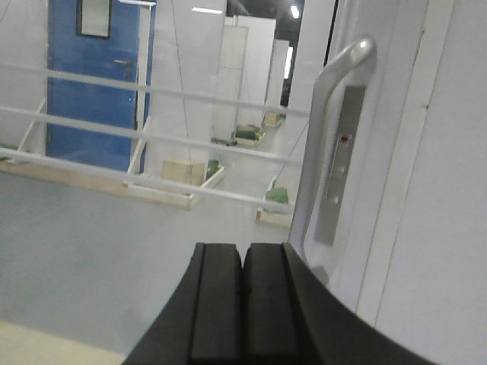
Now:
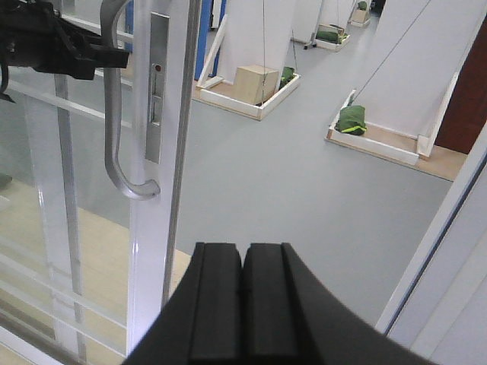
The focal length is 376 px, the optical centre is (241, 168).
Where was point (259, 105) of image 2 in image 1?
[189, 195]
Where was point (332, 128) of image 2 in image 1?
[260, 210]
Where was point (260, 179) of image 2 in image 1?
hidden
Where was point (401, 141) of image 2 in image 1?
hidden
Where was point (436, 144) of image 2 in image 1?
hidden
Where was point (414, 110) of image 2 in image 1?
hidden
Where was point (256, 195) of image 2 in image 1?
hidden
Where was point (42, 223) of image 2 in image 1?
out of view
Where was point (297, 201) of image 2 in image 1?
hidden
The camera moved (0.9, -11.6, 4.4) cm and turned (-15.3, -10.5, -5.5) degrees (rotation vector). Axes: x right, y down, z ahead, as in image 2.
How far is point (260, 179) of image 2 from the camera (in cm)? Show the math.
Same point in image 1: hidden, so can't triangulate
Estimated depth ~ 213.7 cm
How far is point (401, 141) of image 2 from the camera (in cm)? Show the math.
Same point in image 1: hidden, so can't triangulate
Estimated depth ~ 291.7 cm
